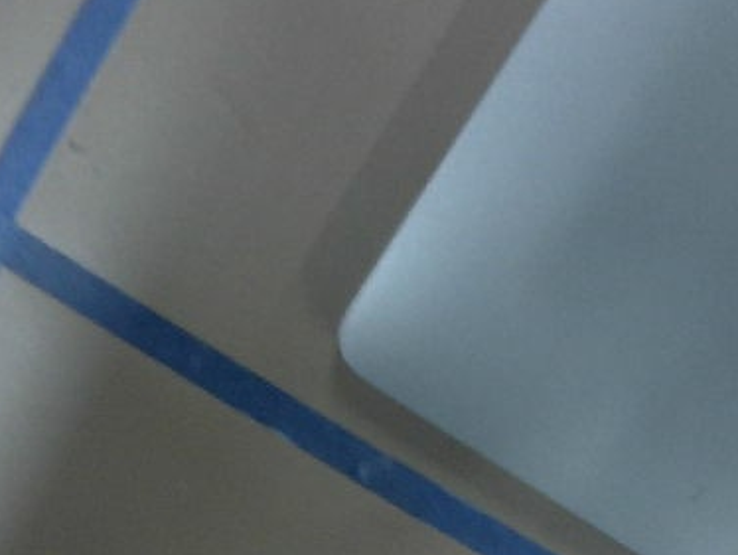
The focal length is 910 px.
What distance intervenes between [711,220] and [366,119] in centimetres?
8.4

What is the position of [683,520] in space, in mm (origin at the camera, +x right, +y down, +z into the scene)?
(77, 59, 218)

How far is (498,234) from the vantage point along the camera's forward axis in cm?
21.2

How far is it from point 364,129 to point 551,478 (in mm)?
94

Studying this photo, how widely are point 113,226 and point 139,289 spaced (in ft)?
0.052

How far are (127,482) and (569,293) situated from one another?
11.7cm

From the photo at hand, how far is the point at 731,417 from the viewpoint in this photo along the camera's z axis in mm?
216

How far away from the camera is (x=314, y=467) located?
0.736ft

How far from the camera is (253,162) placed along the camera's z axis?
0.218 meters

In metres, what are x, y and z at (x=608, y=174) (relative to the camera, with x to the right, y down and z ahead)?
(0.055, -0.024, 0.211)

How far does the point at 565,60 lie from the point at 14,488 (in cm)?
16.6

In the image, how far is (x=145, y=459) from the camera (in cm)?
22.4

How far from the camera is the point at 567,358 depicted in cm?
21.4

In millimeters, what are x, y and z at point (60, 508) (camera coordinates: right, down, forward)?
(-76, 57, 224)

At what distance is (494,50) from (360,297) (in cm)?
6.5

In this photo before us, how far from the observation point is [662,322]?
0.214 m

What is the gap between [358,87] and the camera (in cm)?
21.7

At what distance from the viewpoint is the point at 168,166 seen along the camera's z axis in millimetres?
218
